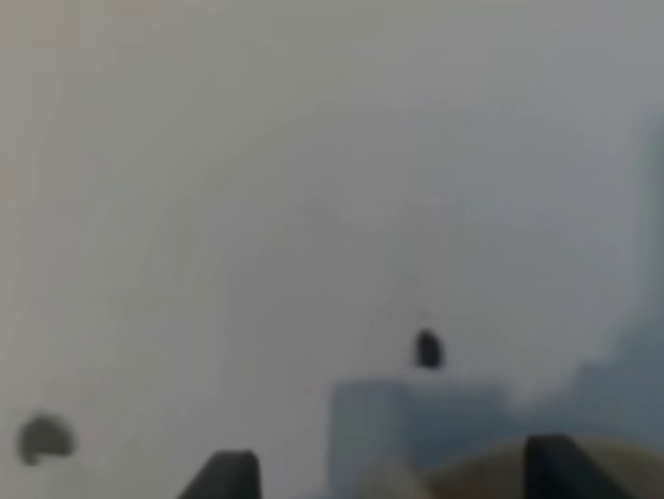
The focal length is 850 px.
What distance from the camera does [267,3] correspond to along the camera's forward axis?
0.525 ft

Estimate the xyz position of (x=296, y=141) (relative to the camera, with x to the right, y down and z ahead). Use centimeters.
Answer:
(-0.7, -2.0, 16.1)

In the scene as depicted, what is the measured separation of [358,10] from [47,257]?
0.241ft

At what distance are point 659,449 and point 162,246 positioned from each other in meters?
0.104

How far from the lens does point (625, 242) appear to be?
0.167 meters

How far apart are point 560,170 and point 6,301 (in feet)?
0.349

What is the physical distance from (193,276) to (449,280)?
0.049 meters

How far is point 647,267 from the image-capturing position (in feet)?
0.548

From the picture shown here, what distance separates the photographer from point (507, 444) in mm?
163

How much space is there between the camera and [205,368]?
0.524ft

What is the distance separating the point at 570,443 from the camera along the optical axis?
0.112 m

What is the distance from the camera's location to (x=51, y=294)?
158mm

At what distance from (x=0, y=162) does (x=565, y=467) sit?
111mm

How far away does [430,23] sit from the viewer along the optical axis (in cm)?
16.3

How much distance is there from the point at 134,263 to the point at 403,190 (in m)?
0.052

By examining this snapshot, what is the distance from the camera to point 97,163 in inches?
6.21

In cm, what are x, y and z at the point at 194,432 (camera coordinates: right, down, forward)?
(-2.6, 3.4, 16.0)

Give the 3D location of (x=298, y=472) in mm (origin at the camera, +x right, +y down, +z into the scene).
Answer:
(-6, 42, 161)
